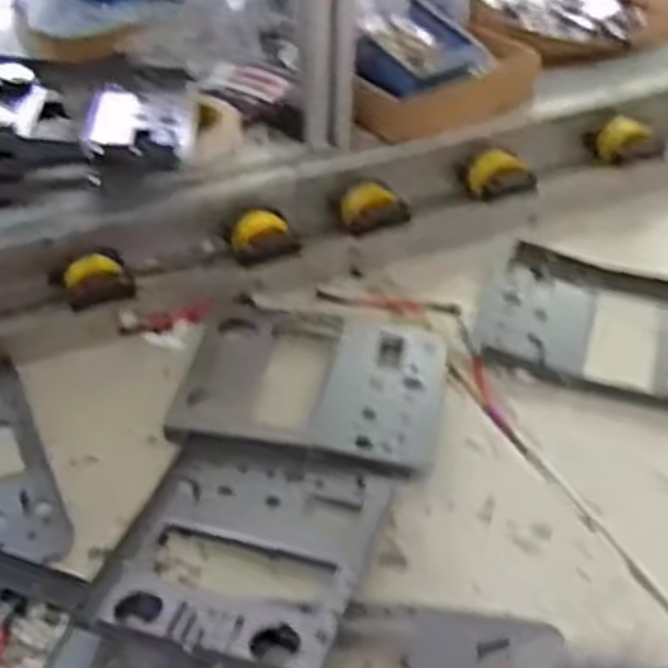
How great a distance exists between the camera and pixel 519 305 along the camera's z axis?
0.926m

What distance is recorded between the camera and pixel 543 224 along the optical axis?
104.4cm

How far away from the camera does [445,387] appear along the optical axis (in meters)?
0.847

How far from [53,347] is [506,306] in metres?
0.363

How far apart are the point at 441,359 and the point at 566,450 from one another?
11.7 cm

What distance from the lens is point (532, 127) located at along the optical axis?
107.2cm

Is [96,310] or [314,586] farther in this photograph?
[96,310]

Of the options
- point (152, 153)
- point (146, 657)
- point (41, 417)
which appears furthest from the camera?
point (152, 153)

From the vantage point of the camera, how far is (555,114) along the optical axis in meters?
1.077

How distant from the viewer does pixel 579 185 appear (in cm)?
105.3

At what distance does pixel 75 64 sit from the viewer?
3.326 feet

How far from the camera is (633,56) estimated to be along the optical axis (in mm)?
1107

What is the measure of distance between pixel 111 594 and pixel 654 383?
0.428m

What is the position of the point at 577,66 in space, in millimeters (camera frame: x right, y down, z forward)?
(234, -260, 1098)

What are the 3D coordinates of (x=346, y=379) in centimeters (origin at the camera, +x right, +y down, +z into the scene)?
(0.8, 3.2, 83.8)

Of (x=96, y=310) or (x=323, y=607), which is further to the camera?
(x=96, y=310)

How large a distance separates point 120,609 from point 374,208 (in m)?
0.412

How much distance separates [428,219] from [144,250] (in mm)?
245

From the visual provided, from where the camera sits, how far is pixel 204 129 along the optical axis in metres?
0.946

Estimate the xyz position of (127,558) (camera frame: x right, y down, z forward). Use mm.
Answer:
(-129, 139, 705)

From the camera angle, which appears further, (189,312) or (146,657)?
(189,312)

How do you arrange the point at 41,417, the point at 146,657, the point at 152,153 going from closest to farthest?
the point at 146,657, the point at 41,417, the point at 152,153

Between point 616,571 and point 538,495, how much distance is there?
0.072m
